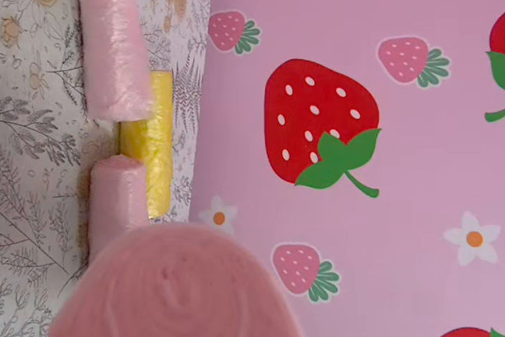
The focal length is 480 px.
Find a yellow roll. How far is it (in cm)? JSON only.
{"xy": [144, 137], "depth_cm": 43.5}
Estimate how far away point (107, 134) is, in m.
0.428
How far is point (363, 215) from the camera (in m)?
0.636
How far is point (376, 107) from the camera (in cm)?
65.4
